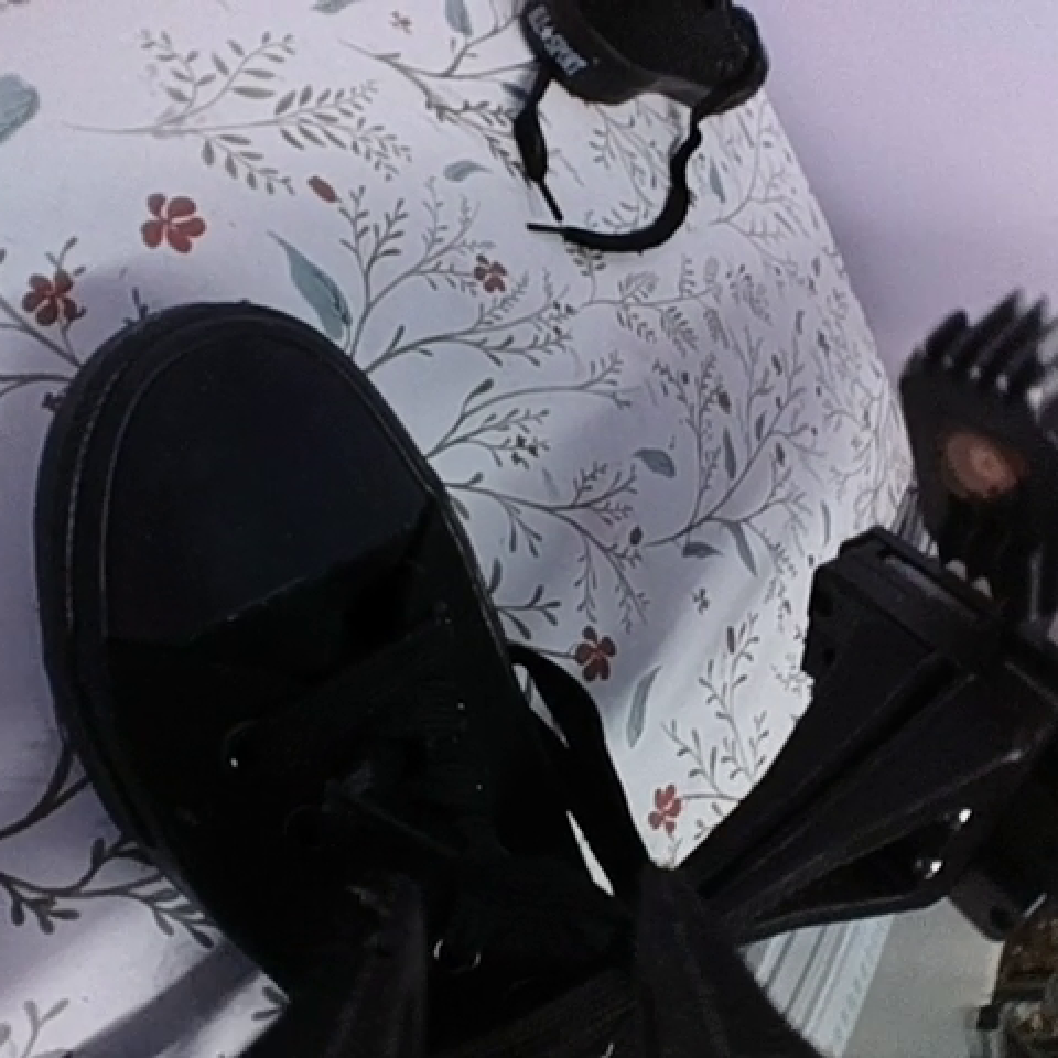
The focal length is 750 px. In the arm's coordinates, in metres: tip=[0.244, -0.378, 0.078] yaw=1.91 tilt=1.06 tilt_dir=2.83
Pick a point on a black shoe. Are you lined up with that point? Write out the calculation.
Black shoe: at (693, 54)
Where the gripper would land if lowered vertically: (272, 841)
Offset right in the image ≈ 0.138 m
Offset up in the image ≈ 0.326 m
Image right, in the arm's axes = (cos(yaw), sin(yaw)) = (cos(1.91), sin(1.91)) = (-0.333, 0.943)
Image up, in the arm's axes = (-sin(yaw), cos(yaw)) = (-0.943, -0.333)
Move = offset right × image right + offset up × image up = 0.138 × (-0.333, 0.943) + 0.326 × (-0.943, -0.333) = (-0.353, 0.022) m
New position = tip + move = (0.244, -0.378) + (-0.353, 0.022) = (-0.109, -0.356) m
Length of the move = √((-0.353)² + 0.022²) = 0.354 m
Lined up (within 0.02 m)? 0.354 ≥ 0.02, so no
